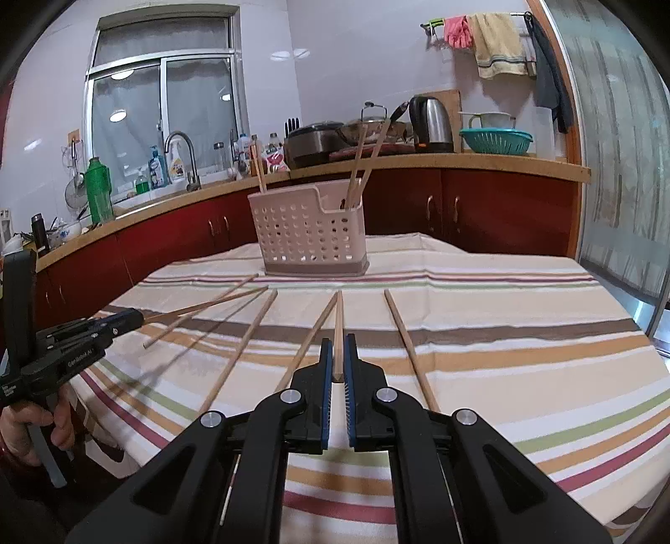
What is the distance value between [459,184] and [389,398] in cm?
67.0

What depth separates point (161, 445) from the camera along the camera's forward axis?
14.4 centimetres

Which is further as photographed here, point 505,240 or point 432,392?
point 505,240

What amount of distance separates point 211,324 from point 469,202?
64.7cm

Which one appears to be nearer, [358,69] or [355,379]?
[355,379]

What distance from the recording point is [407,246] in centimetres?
51.6

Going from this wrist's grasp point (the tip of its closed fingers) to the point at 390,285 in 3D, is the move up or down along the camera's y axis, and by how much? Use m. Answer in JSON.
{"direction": "up", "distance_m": 0.032}

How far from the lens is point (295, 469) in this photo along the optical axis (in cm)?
13.6

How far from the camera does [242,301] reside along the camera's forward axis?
368 millimetres

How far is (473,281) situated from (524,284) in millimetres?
83

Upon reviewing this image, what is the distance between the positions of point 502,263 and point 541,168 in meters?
0.29

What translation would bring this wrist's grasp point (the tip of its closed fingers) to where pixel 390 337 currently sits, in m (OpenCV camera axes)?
(0.053, 0.020, 0.124)

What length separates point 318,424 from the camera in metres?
0.07

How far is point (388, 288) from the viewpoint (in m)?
0.34

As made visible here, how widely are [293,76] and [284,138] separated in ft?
2.31

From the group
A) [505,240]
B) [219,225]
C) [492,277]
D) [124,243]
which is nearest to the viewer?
[492,277]

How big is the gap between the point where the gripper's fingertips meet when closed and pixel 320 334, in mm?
147

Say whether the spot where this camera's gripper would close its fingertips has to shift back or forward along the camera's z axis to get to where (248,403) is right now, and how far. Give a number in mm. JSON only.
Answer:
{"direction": "forward", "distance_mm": 64}

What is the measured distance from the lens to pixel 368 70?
3.626 ft

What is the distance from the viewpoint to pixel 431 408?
0.539 feet

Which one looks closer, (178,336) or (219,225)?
(178,336)

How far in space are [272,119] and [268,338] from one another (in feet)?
5.67

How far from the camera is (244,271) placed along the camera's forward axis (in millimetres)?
485

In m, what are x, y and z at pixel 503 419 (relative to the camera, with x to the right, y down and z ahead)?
(0.123, 0.102, 0.140)

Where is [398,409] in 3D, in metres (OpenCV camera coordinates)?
(0.018, 0.037, 0.068)

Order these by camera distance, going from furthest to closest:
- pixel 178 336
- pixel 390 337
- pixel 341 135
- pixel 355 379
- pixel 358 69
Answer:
1. pixel 358 69
2. pixel 341 135
3. pixel 178 336
4. pixel 390 337
5. pixel 355 379

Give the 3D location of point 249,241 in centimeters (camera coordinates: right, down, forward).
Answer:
(-36.5, -16.9, 101.8)
